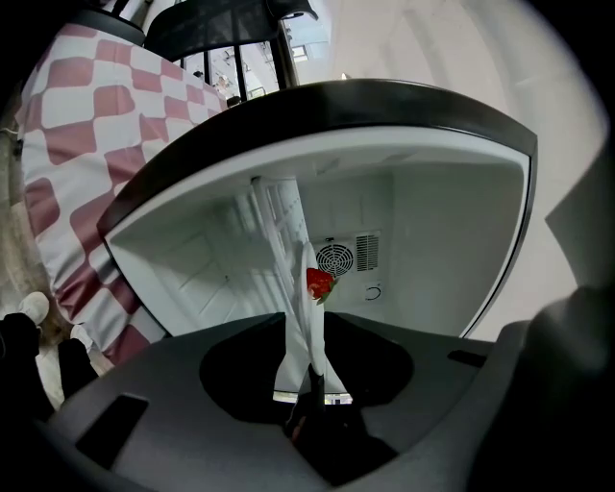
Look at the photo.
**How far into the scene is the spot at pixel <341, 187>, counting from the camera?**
approx. 24.2 cm

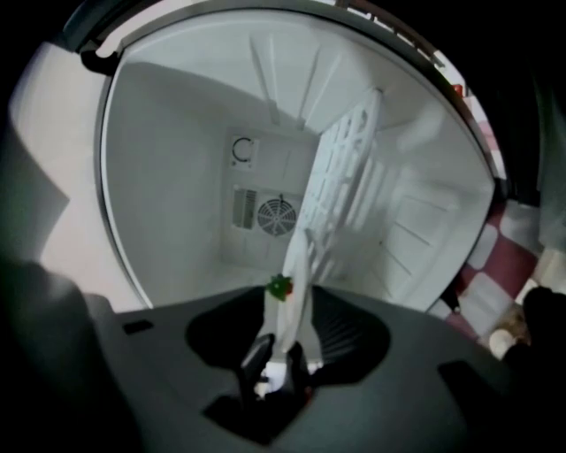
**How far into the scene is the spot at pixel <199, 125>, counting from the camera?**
approx. 13.8 cm

